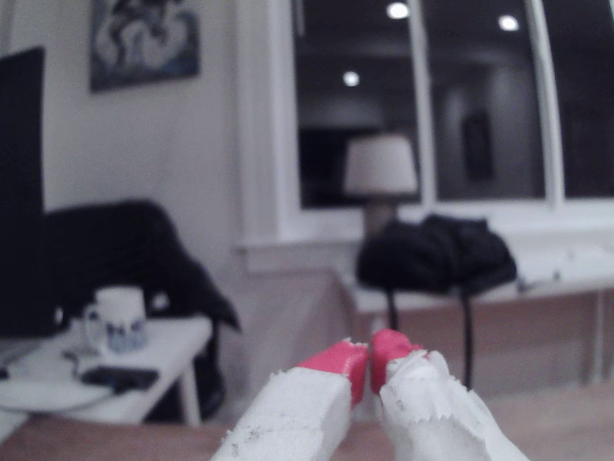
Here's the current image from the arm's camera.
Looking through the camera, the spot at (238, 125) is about 1.22 m away.
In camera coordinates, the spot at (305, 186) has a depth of 1.27 m.
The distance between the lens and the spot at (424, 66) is 1.27 m.
